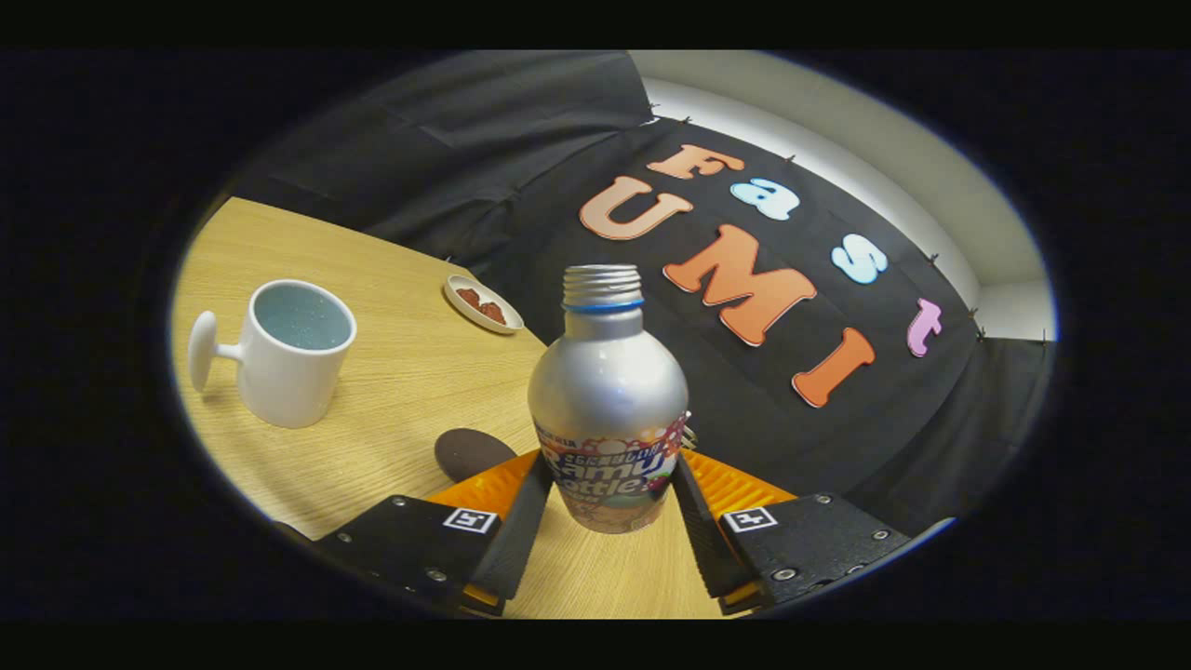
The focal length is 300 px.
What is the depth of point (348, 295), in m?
0.263
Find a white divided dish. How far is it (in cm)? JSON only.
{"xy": [510, 328], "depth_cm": 59.0}
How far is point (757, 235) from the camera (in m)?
0.756
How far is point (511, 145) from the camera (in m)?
0.682
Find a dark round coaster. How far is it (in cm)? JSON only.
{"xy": [469, 452], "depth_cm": 24.3}
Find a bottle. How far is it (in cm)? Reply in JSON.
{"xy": [609, 380], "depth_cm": 9.9}
